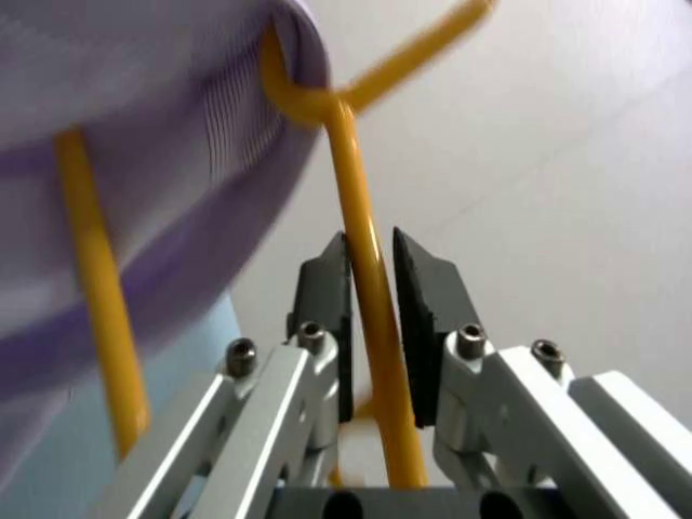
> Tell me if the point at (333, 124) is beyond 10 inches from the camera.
No
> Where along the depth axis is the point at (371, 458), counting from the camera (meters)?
Around 0.589 meters.
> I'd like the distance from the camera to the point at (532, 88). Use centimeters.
The camera is 84.2 centimeters from the point at (532, 88).
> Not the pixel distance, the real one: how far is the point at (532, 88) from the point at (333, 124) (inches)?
Estimated: 35.0 inches.
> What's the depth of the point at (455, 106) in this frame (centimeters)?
Around 84.6 centimeters.
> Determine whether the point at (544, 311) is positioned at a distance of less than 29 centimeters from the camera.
No
